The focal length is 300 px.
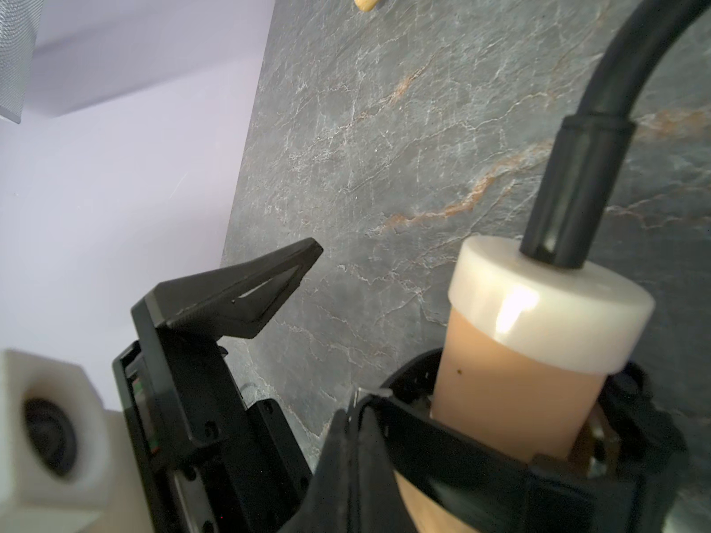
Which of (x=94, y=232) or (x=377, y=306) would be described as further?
(x=94, y=232)

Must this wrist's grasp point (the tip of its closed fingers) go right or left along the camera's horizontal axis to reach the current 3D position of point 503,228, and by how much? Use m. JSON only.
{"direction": "right", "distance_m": 0.076}

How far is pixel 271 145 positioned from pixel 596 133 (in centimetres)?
42.7

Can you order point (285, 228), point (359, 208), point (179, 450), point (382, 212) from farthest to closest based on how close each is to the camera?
point (285, 228) → point (359, 208) → point (382, 212) → point (179, 450)

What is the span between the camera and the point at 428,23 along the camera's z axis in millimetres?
213

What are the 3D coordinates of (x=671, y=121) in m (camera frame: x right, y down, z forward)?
(0.116, -0.050, 0.111)

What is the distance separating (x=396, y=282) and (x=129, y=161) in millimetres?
541

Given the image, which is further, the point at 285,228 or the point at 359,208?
the point at 285,228

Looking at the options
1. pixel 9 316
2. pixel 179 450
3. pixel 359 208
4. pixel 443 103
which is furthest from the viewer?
pixel 9 316

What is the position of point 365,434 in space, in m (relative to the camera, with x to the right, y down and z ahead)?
(0.003, 0.042, 0.082)

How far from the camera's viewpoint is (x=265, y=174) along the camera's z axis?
1.406ft

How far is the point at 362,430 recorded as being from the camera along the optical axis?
0.273 feet

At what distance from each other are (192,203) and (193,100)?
173 mm

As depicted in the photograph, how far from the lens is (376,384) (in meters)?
0.207

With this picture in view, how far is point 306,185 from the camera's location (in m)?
0.324

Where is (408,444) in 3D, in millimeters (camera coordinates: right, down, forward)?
(14, 45, 82)

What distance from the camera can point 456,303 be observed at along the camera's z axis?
85mm

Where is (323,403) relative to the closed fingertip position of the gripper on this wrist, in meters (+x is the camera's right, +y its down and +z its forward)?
(-0.026, 0.057, 0.154)

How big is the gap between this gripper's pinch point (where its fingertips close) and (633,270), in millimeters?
117

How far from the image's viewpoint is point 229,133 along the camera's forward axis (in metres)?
0.566

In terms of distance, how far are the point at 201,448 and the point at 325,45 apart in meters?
0.372

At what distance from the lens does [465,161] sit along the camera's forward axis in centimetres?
17.5

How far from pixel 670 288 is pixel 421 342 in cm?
11.0

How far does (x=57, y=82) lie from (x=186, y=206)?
0.773ft

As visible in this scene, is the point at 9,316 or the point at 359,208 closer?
the point at 359,208

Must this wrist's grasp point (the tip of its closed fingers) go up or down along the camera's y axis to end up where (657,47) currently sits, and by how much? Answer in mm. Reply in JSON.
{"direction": "up", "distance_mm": 90}

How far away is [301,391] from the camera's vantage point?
0.278 m
